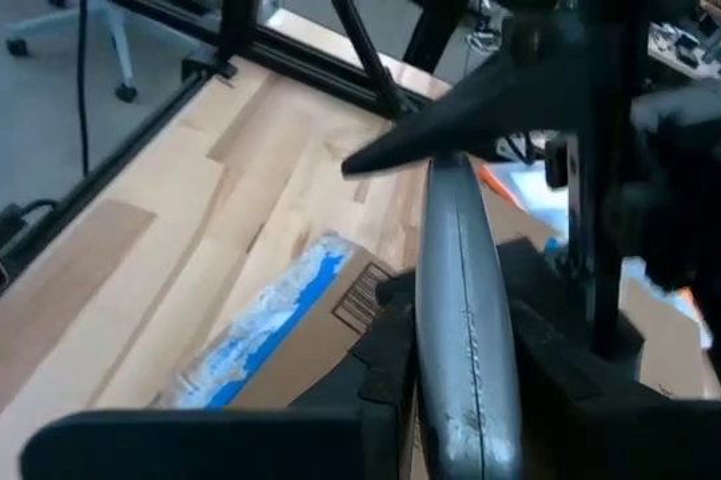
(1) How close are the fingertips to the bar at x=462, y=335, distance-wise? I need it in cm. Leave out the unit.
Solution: 3.0
